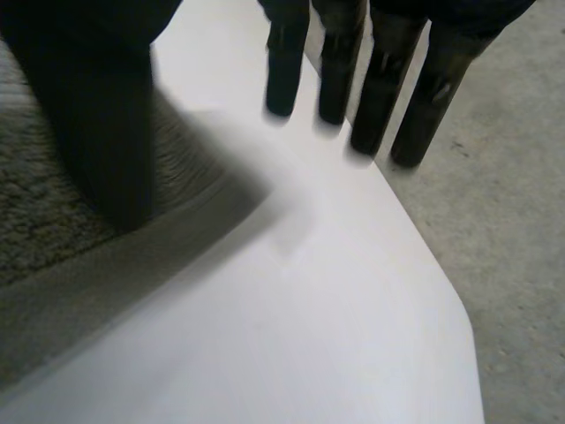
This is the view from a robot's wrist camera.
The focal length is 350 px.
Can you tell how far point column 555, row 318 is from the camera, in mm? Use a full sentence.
The camera's distance to point column 555, row 318 comes out to 490mm.

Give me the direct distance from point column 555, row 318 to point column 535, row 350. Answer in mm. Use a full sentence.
The distance separating point column 555, row 318 and point column 535, row 350 is roughly 61mm.

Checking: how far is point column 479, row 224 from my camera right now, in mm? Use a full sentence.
Along the camera's viewing axis, point column 479, row 224 is 494mm out.

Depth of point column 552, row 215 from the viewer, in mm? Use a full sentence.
From the viewpoint of this photo, point column 552, row 215 is 454mm away.

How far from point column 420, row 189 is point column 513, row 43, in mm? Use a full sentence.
Point column 513, row 43 and point column 420, row 189 sit about 210mm from each other.

